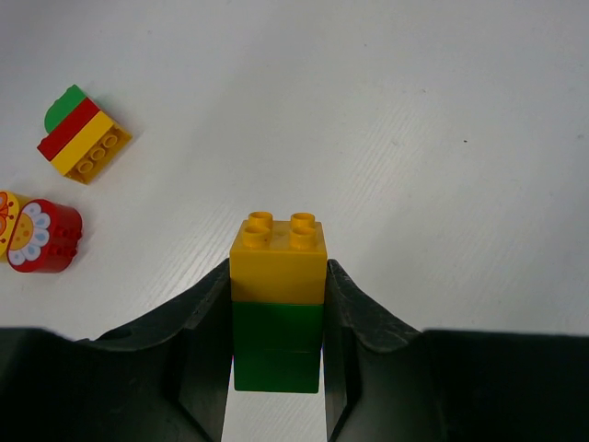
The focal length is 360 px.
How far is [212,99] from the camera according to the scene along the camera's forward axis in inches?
13.17

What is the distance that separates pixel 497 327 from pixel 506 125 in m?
0.166

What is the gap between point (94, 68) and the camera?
1.166 feet

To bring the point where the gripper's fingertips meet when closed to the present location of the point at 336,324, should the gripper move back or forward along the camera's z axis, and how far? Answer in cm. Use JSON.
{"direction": "back", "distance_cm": 6.0}

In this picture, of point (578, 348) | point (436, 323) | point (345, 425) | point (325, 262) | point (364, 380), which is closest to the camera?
point (578, 348)

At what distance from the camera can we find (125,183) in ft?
1.089

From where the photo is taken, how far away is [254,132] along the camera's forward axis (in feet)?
1.064

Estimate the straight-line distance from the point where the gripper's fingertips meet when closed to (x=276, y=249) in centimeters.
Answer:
3.4

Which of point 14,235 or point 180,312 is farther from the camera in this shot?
point 14,235

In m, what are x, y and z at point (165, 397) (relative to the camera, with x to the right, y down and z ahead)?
(-0.022, 0.030, 0.062)

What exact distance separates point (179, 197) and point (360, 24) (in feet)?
0.754

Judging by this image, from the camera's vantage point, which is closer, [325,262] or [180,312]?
[180,312]

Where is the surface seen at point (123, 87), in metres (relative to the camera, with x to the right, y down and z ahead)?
(-0.163, -0.136, 0.348)

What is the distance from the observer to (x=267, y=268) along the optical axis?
0.116m

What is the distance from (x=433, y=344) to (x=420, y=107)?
1.021 feet

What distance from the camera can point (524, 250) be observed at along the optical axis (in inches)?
11.09

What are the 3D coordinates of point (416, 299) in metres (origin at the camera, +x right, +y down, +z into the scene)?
(0.100, 0.058, 0.286)

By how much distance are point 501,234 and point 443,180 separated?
63 mm

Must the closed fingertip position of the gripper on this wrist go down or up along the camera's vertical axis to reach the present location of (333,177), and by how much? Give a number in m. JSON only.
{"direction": "up", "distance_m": 0.059}

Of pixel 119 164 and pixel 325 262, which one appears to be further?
pixel 119 164

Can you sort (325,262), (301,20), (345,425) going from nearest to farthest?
(345,425), (325,262), (301,20)

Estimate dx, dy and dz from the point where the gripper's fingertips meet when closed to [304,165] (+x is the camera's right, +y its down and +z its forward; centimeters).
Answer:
(1.7, -7.0, 16.5)

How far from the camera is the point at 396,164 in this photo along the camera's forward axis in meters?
0.305

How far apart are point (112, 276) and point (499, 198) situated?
337 mm

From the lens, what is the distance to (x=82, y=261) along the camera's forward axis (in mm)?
325

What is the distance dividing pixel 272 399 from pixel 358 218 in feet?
0.533

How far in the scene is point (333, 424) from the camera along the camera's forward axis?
0.093m
